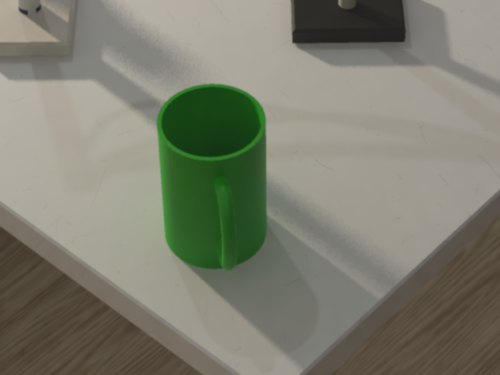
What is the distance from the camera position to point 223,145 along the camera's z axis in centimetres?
116.0

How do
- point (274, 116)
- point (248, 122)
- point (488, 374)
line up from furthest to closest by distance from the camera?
point (488, 374) → point (274, 116) → point (248, 122)

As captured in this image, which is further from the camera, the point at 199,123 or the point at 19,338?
the point at 19,338

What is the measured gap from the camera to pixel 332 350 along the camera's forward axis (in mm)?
1106

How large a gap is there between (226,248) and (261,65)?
253 millimetres

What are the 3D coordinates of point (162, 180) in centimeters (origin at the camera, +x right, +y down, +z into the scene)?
(-5.9, -0.4, 112.0)

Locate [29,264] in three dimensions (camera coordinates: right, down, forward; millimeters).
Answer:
(-293, 102, 2196)

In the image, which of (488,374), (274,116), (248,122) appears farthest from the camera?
(488,374)

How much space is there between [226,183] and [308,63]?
244 millimetres

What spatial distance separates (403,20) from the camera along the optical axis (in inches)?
51.46

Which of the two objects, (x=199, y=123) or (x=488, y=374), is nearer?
(x=199, y=123)

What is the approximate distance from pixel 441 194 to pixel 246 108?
0.171 meters

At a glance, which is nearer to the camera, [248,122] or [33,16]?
[248,122]

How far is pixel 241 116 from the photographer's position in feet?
3.710

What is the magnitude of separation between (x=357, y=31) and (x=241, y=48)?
0.092 meters

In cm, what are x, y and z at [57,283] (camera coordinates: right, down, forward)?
(-25.3, 12.6, 217.3)

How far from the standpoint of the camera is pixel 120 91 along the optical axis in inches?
50.20

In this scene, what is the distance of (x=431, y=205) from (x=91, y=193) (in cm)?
24.6

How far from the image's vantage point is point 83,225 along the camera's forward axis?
46.49 inches

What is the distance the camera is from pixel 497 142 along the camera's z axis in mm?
1233

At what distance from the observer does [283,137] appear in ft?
4.065

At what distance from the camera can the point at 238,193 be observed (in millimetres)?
1102

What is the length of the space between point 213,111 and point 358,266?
0.148 metres
